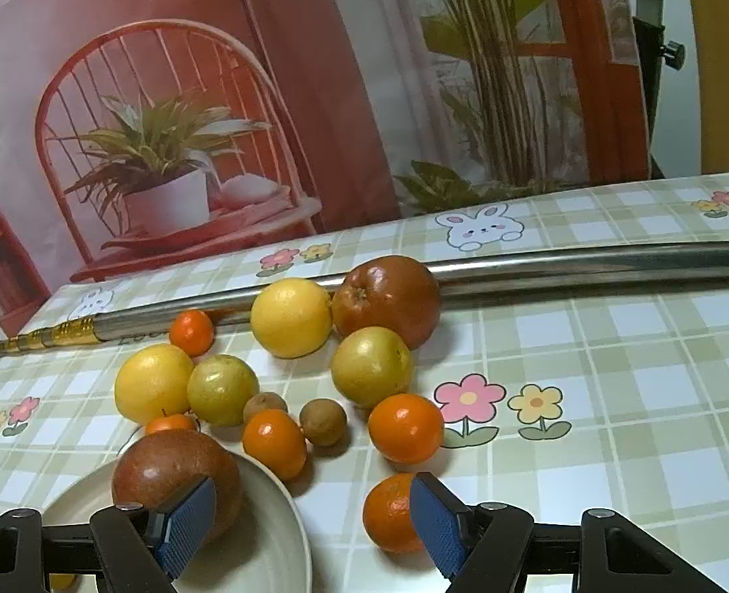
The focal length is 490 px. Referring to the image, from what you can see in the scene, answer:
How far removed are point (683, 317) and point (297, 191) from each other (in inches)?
22.68

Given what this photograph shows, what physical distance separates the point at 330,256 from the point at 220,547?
12.48 inches

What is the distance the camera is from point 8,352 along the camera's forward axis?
0.54 m

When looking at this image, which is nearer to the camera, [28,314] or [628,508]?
[628,508]

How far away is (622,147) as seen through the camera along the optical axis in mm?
658

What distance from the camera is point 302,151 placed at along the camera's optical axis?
0.71m

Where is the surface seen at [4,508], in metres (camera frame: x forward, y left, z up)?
(0.300, 0.294, -0.164)

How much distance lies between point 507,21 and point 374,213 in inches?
14.03

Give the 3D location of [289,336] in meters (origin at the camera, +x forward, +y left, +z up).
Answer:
(0.341, 0.052, -0.028)

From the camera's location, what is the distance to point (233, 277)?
0.51 metres

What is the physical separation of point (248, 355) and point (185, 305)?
0.311ft

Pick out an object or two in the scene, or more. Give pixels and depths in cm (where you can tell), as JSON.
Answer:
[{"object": "yellow-green fruits", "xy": [371, 366], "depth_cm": 27.7}, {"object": "lemons", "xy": [292, 315], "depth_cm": 33.7}, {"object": "apple", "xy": [175, 483]}, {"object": "pole", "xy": [632, 258], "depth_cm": 32.2}, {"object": "plate", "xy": [261, 560], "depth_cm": 21.5}, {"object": "orange", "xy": [391, 512], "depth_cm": 20.3}]

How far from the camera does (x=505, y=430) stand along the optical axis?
264 mm

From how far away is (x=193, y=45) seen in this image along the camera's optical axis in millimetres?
611

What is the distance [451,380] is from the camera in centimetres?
30.9

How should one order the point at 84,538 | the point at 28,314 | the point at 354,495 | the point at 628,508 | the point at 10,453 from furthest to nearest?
the point at 28,314 → the point at 10,453 → the point at 354,495 → the point at 628,508 → the point at 84,538

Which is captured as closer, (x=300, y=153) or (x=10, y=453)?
(x=10, y=453)

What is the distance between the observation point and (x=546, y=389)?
28.0 cm
